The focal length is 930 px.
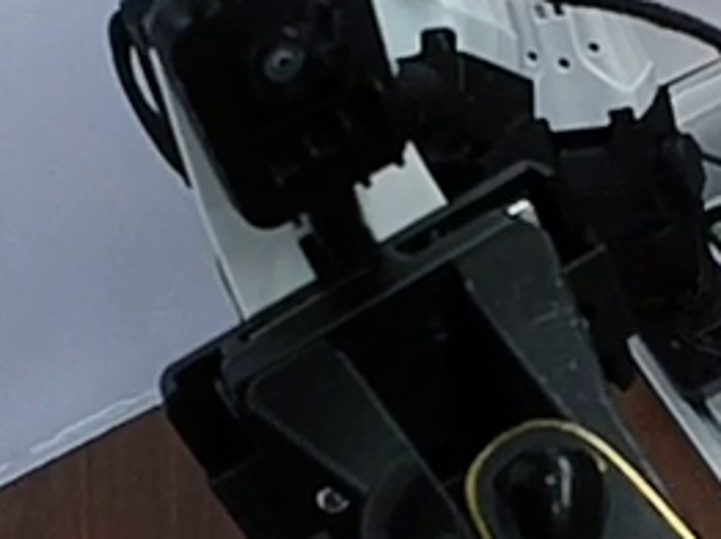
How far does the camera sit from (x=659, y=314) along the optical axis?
542mm

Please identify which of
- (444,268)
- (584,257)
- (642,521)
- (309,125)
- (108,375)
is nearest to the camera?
(642,521)

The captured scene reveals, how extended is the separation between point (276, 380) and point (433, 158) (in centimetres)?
14.1

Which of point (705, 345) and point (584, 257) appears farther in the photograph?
point (705, 345)

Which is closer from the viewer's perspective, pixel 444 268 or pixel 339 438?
pixel 339 438

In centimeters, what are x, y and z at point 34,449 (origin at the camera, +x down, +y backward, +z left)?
(15.7, -77.4, 28.8)

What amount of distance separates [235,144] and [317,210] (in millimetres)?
23

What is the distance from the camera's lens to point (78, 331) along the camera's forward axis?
748 millimetres

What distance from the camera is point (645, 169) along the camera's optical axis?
1.512 feet

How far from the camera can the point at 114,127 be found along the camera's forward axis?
0.668 m

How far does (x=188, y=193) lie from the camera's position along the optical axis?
0.706 meters

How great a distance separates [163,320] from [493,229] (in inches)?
23.80

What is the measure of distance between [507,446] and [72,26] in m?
0.575

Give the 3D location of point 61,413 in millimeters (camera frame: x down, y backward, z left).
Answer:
(126, -785, 264)

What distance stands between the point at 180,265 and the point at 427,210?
55.0cm

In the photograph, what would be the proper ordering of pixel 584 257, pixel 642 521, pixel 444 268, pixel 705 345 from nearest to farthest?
pixel 642 521
pixel 444 268
pixel 584 257
pixel 705 345

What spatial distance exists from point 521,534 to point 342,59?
0.081 metres

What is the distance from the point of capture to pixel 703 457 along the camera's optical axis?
466 millimetres

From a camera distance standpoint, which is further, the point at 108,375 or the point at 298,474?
the point at 108,375

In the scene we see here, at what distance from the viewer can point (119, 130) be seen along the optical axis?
670 mm

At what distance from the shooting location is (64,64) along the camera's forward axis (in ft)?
2.090

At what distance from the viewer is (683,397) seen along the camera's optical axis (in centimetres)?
49.9

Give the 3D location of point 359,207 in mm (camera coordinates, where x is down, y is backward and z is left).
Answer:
(-13, -192, 0)
